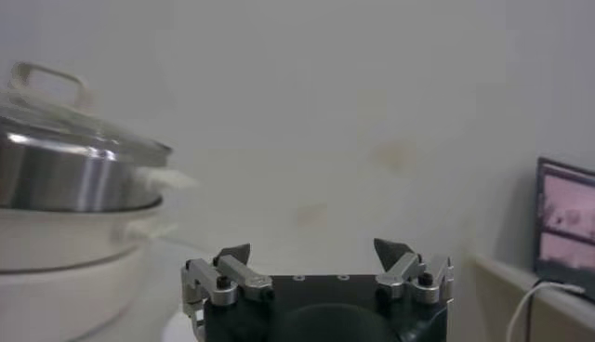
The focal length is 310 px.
Measured from the camera, the steamer seen at (65, 177) is 28 centimetres away.
The estimated depth of pixel (72, 149) from the camera is 28 centimetres.
From the viewpoint of this photo, pixel (507, 93) is 70 centimetres away.
From the lens, pixel (170, 124) is about 69 centimetres away.
From the camera, pixel (565, 97) is more distant than pixel (513, 311) by 13 centimetres.
Relative to the camera, pixel (294, 176) sits at a depth of 70 centimetres.
Pixel (572, 208) and the steamer seen at (65, 177) sit about 89 centimetres from each other.
